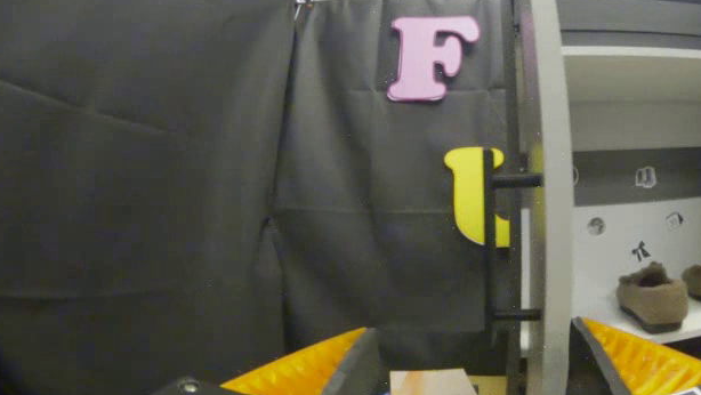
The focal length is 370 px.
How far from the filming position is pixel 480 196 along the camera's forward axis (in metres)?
0.983

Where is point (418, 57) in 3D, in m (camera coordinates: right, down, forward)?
(0.203, -0.510, 1.085)

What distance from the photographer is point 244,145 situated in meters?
1.014

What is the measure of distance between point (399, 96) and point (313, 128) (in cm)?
29.2

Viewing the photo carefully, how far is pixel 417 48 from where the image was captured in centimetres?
108.7

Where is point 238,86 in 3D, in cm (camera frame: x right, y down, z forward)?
(-34.2, -34.2, 98.5)

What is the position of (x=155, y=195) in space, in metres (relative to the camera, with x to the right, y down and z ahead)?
(-0.445, 0.013, 0.746)

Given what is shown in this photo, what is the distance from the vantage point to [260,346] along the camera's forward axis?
0.928 m

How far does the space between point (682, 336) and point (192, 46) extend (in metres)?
1.215

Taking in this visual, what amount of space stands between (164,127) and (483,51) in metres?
0.972

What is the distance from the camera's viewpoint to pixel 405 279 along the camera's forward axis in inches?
40.08

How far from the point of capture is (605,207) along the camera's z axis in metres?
0.614

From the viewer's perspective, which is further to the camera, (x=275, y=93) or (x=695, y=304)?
(x=275, y=93)

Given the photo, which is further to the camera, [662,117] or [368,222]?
[368,222]

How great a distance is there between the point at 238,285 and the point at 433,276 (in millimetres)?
535

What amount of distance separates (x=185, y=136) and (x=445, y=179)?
28.35 inches

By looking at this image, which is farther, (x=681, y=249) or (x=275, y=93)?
(x=275, y=93)

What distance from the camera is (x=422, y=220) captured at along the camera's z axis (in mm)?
1026

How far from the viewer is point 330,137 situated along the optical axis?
111.3cm

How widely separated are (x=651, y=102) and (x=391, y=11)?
0.928 m

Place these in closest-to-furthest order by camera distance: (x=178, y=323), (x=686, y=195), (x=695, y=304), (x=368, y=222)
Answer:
(x=695, y=304), (x=686, y=195), (x=178, y=323), (x=368, y=222)

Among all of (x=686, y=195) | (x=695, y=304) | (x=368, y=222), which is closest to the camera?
(x=695, y=304)

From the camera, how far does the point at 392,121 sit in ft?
3.548
